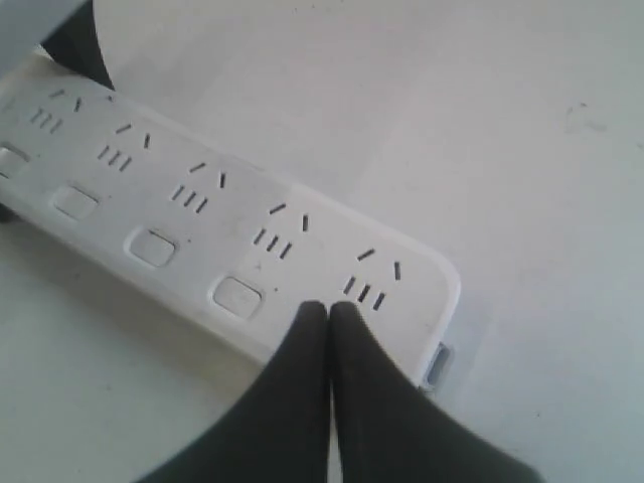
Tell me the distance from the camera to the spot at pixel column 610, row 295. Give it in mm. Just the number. 210
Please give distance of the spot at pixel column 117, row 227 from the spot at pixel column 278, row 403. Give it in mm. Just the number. 134
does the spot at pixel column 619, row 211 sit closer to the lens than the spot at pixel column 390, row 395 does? No.
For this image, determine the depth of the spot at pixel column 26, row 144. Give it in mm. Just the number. 208
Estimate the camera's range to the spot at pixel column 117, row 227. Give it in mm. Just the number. 190
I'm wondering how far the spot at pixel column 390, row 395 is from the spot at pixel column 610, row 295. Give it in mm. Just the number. 169
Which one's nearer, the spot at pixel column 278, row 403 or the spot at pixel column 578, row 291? spot at pixel column 278, row 403
